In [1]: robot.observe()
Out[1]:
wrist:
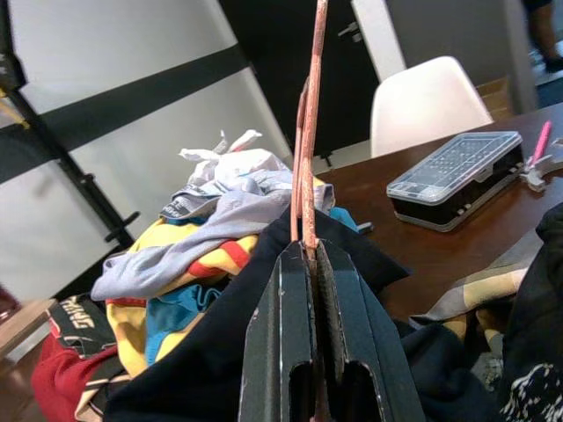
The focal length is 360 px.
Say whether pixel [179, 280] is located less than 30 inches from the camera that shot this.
Yes.
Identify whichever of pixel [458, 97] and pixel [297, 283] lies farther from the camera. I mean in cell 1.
pixel [458, 97]
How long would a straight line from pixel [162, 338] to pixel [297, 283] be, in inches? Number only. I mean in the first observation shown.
9.6
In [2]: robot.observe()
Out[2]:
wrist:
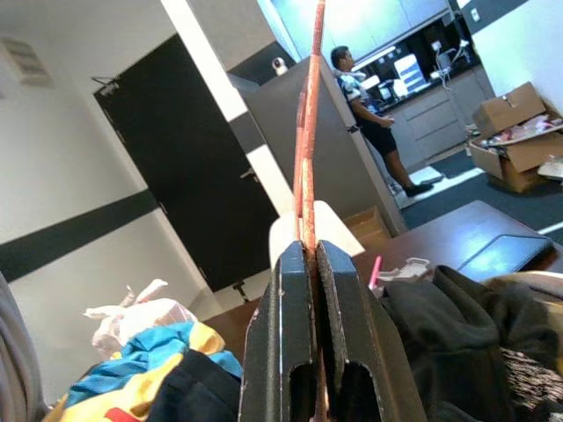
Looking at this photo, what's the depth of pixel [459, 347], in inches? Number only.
8.8
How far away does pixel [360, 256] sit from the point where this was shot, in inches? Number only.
27.7
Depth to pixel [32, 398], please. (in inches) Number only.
14.9
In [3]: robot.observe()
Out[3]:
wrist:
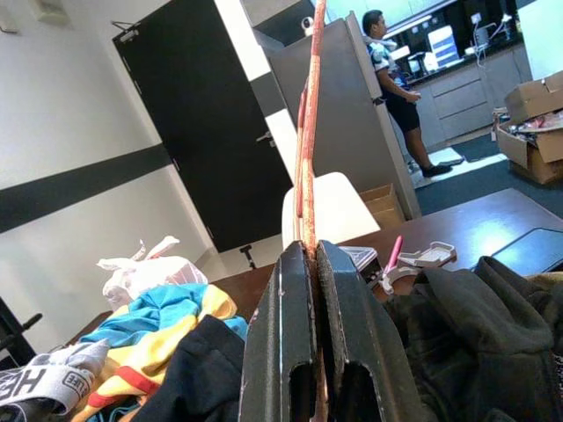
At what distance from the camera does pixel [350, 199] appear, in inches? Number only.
45.0
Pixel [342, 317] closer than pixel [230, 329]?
Yes.
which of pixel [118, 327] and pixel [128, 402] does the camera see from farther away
pixel [118, 327]
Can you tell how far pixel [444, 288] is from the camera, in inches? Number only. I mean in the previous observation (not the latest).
11.3
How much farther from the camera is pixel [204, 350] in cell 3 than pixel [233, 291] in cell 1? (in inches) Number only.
3.1
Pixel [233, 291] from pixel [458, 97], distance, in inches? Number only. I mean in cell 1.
36.8
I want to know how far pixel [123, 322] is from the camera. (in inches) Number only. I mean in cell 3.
16.8
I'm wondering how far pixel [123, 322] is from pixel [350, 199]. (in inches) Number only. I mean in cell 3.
33.1
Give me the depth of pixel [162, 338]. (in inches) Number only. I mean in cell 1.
11.2
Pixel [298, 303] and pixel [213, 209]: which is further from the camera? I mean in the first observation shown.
pixel [213, 209]
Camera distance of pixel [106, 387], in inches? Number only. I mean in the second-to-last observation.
15.7
